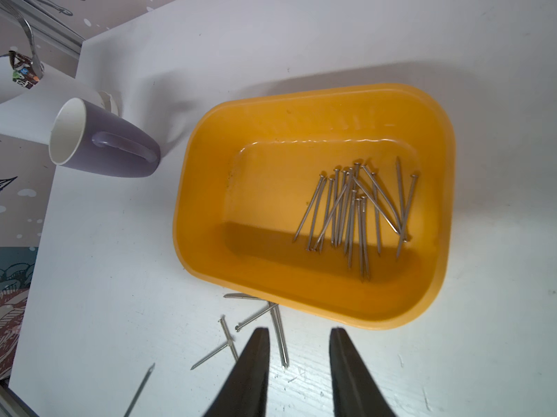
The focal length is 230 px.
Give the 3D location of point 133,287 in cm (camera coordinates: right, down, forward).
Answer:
(-21.3, 10.9, 36.9)

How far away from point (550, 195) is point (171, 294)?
0.404m

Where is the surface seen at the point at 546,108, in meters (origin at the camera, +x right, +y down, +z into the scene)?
(0.212, -0.074, 0.167)

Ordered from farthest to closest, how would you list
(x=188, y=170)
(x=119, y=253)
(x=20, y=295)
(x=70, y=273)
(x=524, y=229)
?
(x=20, y=295) → (x=70, y=273) → (x=119, y=253) → (x=188, y=170) → (x=524, y=229)

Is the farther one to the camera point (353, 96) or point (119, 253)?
point (119, 253)

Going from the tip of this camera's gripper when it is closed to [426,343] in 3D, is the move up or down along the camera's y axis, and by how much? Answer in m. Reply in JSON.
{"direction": "down", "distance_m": 0.055}

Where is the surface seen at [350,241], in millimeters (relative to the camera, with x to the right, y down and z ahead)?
(70, 30, 221)

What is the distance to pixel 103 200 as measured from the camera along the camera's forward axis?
17.25 inches

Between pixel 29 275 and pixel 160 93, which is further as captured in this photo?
pixel 29 275

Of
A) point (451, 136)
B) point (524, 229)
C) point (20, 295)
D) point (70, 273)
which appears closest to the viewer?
point (451, 136)

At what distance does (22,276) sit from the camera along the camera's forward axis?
22.13 inches

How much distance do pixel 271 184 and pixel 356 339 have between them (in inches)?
6.77

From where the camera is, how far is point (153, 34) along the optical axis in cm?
43.7

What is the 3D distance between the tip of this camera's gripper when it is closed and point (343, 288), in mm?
124

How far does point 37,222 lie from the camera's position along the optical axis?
0.570 m

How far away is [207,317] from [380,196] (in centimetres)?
24.1

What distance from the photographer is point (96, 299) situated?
40.8 centimetres

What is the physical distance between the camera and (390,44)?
0.233 meters

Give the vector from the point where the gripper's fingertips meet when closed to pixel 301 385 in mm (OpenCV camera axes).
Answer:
(14, 112, 135)

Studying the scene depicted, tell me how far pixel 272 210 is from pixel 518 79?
0.814ft

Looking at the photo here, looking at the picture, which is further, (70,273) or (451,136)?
(70,273)

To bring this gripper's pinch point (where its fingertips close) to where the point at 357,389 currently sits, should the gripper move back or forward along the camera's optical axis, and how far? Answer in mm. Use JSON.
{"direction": "back", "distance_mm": 32}

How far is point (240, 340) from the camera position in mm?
270

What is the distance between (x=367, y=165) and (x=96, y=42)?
2.089 feet

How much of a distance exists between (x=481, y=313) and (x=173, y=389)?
34.6 cm

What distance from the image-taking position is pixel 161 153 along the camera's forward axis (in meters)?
0.381

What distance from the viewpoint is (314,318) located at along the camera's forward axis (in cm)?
23.4
